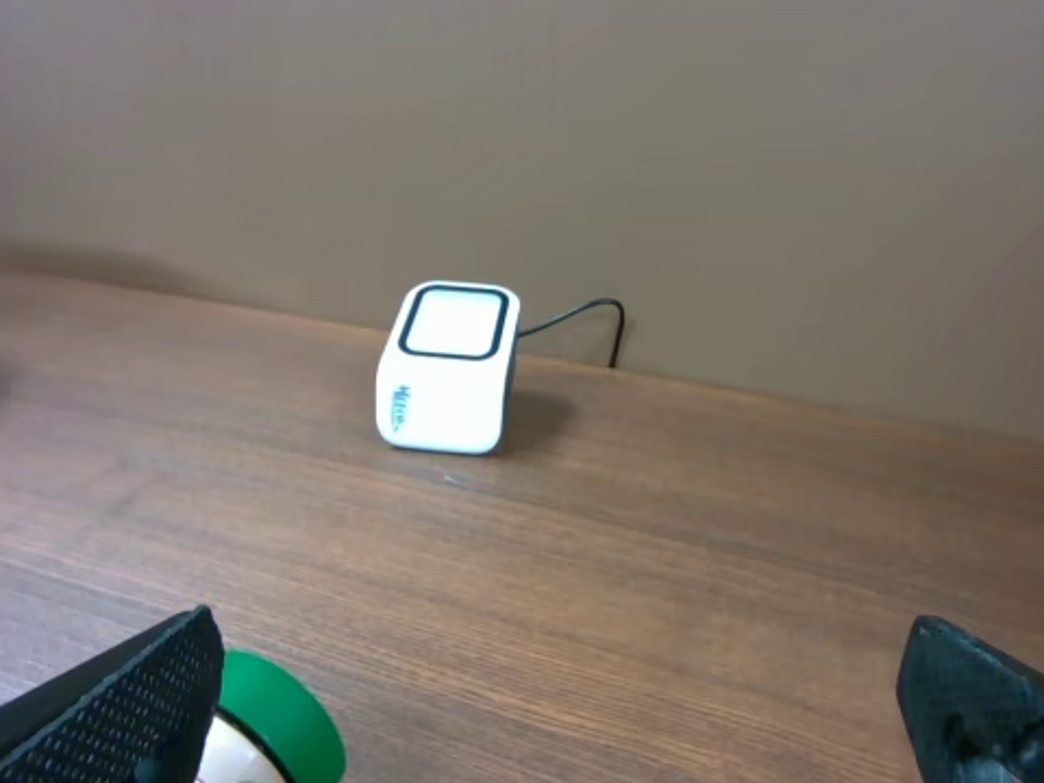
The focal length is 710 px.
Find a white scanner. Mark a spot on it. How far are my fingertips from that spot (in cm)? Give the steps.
Where the fingertips would meet: at (559, 648), depth ≈ 9.5 cm
White scanner: at (444, 379), depth ≈ 47.9 cm
Forward = object depth - fingertip depth = 47.9 - 9.5 = 38.4 cm
Right of the fingertips ≈ -7.9 cm
Down from the fingertips ≈ -4.2 cm
Straight-line distance = √(forward² + right² + down²) = √(38.4² + (-7.9)² + (-4.2)²) = 39.4 cm
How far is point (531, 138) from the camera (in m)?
0.59
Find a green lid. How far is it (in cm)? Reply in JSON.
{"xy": [270, 705], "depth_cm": 22.9}
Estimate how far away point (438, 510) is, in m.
0.44
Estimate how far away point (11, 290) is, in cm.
73.5
